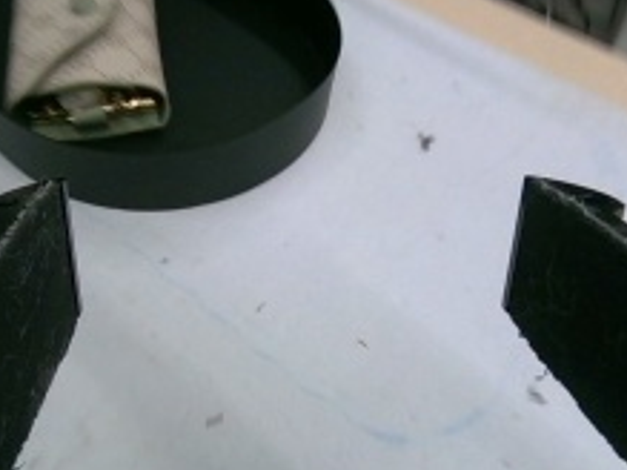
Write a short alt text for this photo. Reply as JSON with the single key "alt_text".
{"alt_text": "A beige patterned pouch-like item in a round black container on a marked white surface, seen between two black gripper jaws"}
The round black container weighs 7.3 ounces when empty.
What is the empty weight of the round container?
7.3 ounces
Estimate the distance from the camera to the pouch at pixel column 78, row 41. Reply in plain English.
The pouch at pixel column 78, row 41 is at a depth of 23.6cm.
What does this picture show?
It shows a white, smudged surface between two black gripper jaws, with a round black container holding a beige patterned item at the upper left.
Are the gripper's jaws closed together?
No, the jaws are wide apart.
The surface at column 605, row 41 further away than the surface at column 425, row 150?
yes
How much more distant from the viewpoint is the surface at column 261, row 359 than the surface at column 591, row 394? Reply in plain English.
The surface at column 261, row 359 sits deeper in the scene than the surface at column 591, row 394, by 10.1cm.
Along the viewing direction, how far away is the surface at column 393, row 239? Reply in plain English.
The distance between the lens and the surface at column 393, row 239 is 23.6cm.
